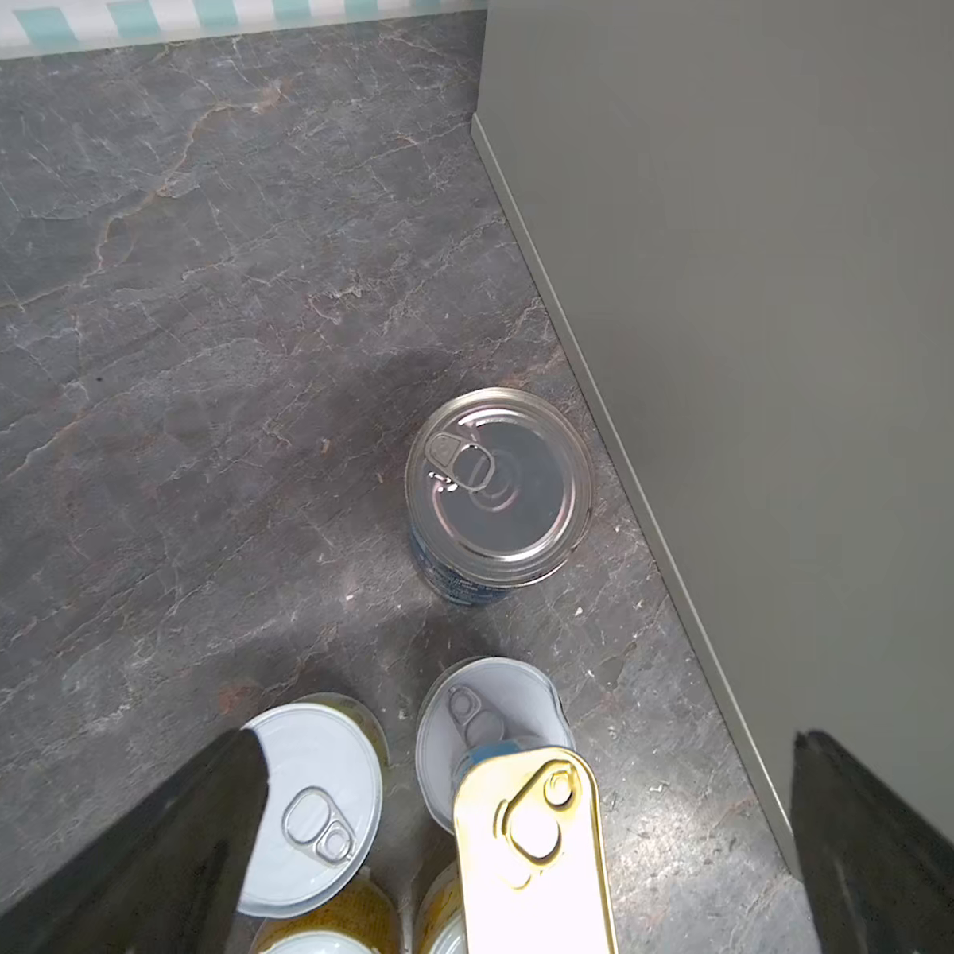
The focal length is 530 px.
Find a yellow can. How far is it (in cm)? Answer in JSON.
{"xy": [524, 806], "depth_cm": 19.8}
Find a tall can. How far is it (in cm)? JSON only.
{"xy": [498, 465], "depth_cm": 24.0}
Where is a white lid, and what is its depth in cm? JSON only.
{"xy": [323, 809], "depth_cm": 22.9}
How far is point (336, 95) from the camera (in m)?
0.422
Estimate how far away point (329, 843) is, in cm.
22.6
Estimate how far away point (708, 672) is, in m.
0.332
